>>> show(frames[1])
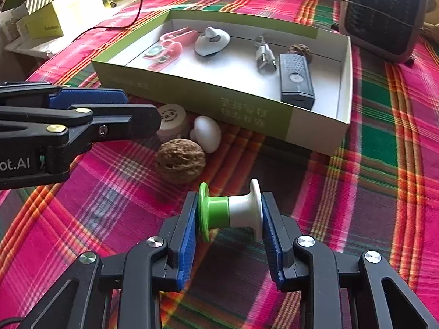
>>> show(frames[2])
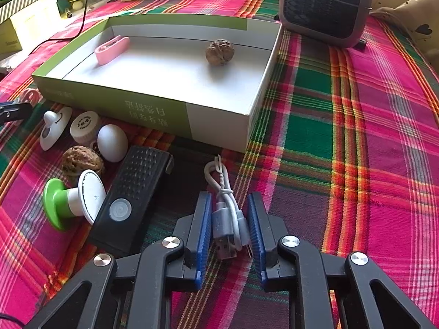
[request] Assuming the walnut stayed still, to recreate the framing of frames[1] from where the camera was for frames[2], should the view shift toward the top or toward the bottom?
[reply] Toward the top
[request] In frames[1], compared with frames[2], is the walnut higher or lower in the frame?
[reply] Lower
